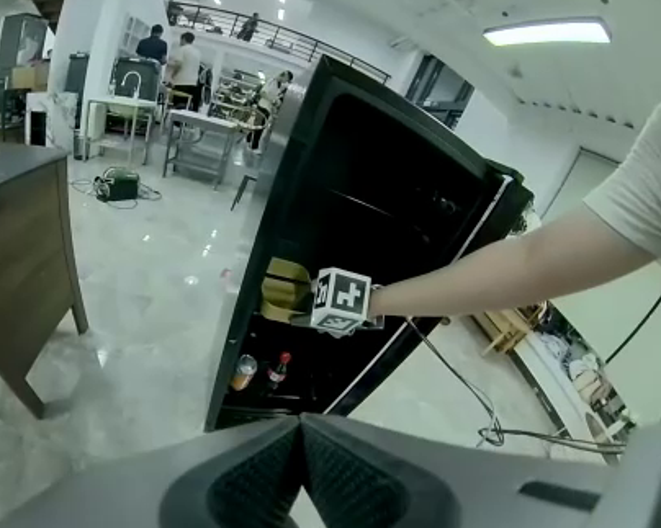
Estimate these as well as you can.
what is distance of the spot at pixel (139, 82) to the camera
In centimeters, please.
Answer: Approx. 203.1 cm.
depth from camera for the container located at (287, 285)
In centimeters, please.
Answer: Approx. 55.7 cm.
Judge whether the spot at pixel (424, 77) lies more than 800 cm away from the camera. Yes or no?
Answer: No.
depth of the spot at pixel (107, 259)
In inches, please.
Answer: Approx. 45.2 in.
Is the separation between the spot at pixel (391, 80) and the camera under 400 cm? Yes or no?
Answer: No.
